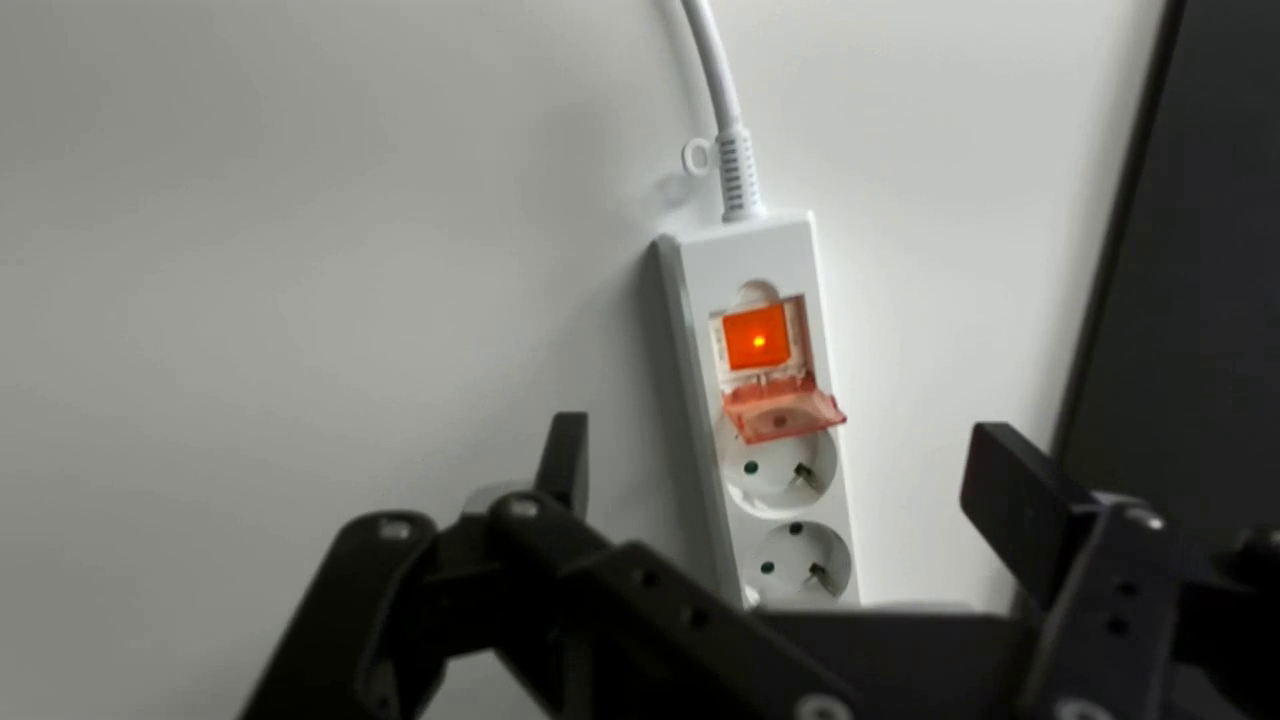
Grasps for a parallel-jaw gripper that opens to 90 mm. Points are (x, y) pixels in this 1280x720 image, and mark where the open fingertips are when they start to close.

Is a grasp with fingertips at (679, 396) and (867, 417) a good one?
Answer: Yes

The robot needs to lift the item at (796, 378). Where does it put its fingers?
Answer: [[672, 441], [889, 407]]

